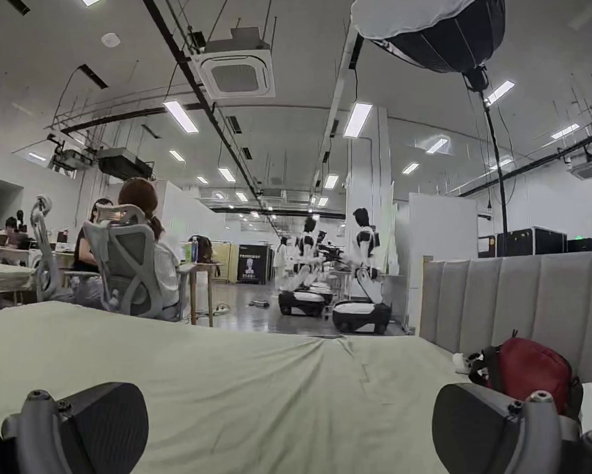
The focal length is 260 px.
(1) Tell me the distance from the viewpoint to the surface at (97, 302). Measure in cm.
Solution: approx. 132 cm
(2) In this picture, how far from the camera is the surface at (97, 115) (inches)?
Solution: approx. 222 in
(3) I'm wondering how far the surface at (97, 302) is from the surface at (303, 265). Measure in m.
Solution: approx. 3.09 m
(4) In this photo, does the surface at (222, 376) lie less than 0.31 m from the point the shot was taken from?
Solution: no
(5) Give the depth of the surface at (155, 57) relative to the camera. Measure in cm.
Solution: approx. 416 cm
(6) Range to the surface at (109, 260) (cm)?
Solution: approx. 125 cm
